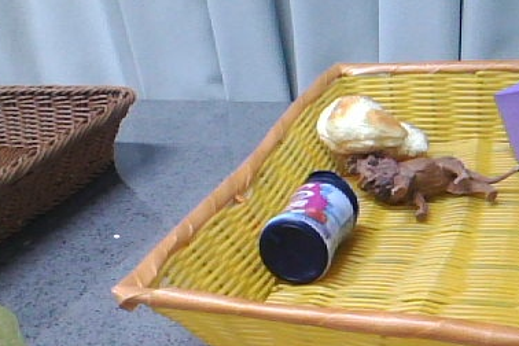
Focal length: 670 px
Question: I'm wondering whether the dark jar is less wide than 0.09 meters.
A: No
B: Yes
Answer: B

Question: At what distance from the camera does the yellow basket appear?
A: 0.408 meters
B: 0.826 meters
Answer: A

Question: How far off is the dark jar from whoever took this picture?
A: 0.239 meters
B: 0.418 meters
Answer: B

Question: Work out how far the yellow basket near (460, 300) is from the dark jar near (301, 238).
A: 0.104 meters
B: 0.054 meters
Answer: A

